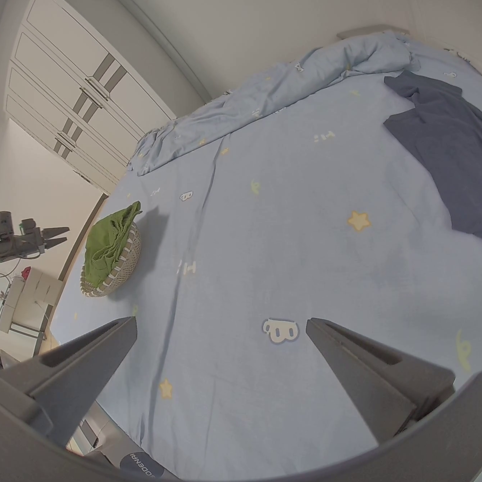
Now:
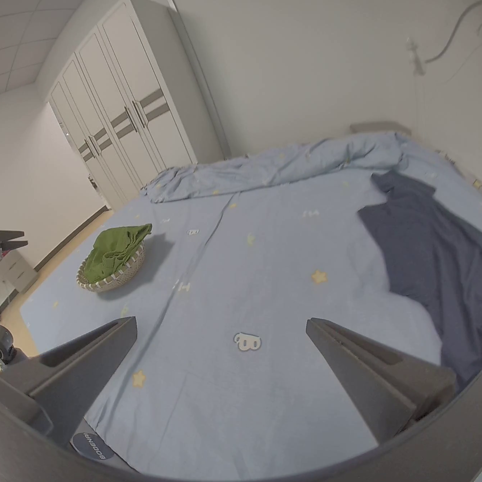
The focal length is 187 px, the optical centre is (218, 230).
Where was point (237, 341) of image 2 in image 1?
[267, 331]
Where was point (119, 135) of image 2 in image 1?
[86, 119]
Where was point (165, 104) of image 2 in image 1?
[120, 68]
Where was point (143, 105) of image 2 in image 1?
[98, 78]
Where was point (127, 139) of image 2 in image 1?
[96, 119]
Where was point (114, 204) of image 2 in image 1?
[108, 189]
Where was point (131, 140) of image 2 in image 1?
[100, 119]
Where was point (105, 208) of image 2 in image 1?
[104, 195]
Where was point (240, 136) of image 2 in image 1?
[215, 75]
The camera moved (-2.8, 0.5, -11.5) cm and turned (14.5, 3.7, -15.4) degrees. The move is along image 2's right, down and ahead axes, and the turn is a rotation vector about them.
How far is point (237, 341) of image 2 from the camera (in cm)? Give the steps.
In image 1: (267, 331)
Lens distortion: too large to triangulate
Estimated depth ~ 31.3 cm
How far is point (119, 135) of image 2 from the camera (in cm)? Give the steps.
In image 1: (86, 119)
Lens distortion: too large to triangulate
Estimated depth ~ 152.9 cm
